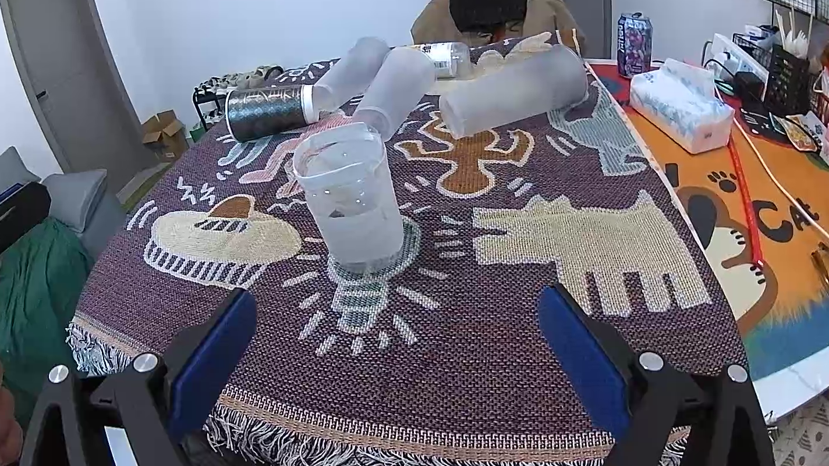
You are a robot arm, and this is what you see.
To crop this photo so the frosted cup near x=349, y=197 is cut out but the drink can near x=634, y=29 stays in, which side should be trimmed: left or right? left
Would 'it's to the left of the frosted cup near x=349, y=197' be a correct hint for locating the drink can near x=634, y=29 in this photo? no
